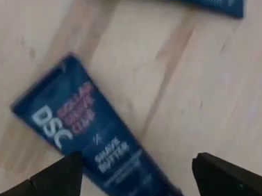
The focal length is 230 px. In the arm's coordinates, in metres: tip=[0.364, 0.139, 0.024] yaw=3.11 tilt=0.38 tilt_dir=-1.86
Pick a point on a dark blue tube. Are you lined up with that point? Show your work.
Dark blue tube: at (100, 151)
Where the gripper would land: (136, 158)
Offset right in the image: about -0.017 m
Offset up in the image: about 0.003 m
Image right, in the arm's axes = (cos(yaw), sin(yaw)) = (cos(3.11), sin(3.11)) = (-1.000, 0.032)
Image up, in the arm's axes = (-sin(yaw), cos(yaw)) = (-0.032, -1.000)
Move = offset right * image right + offset up * image up = -0.017 * (-1.000, 0.032) + 0.003 * (-0.032, -1.000) = (0.017, -0.004) m
Goal = tip + move = (0.364, 0.139) + (0.017, -0.004) = (0.381, 0.135) m
Length of the move = sqrt(0.017^2 + (-0.004)^2) = 0.017 m
Lined up (within 0.02 m)? 0.017 < 0.02, so yes
